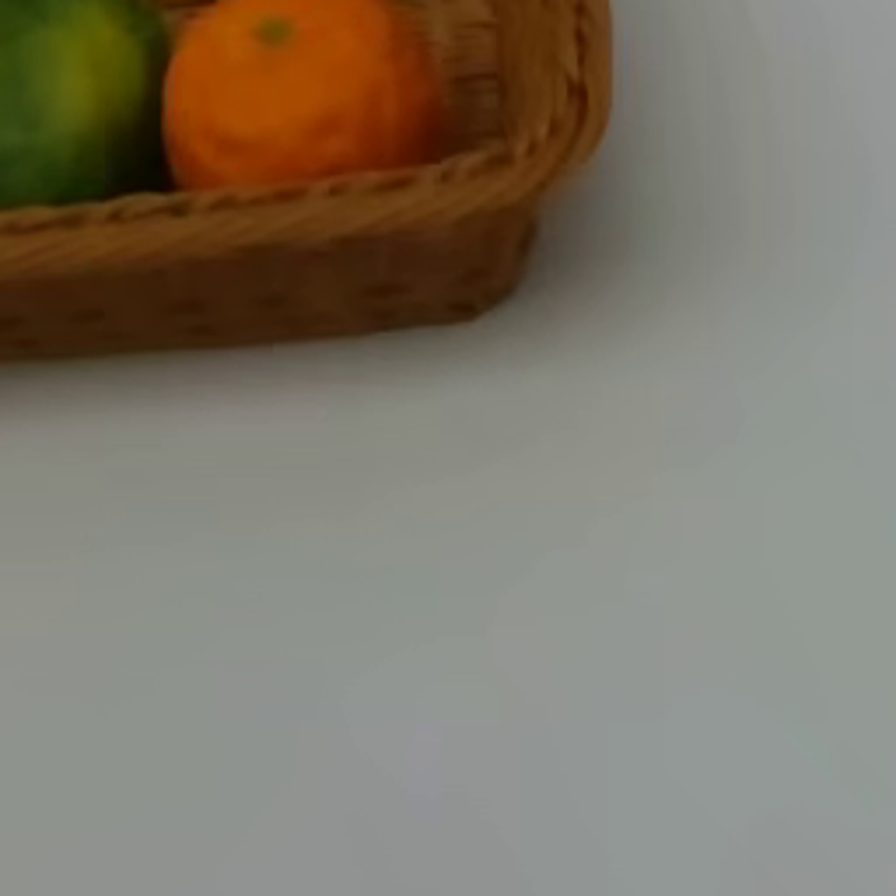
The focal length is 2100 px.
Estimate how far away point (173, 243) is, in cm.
49.7
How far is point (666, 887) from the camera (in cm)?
43.4
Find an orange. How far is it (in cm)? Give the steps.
Position in the image: (306, 78)
Endpoints: (165, 92), (436, 65)
Apparent span = sqrt((436 - 165)^2 + (92 - 65)^2) = 272 px
True span: about 7.0 cm
Depth = focal length * true span / apparent span = 2100 * 7.0 / 272 = 54.0 cm
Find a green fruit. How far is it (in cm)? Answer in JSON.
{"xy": [47, 75], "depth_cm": 54.0}
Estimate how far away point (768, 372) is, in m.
0.529
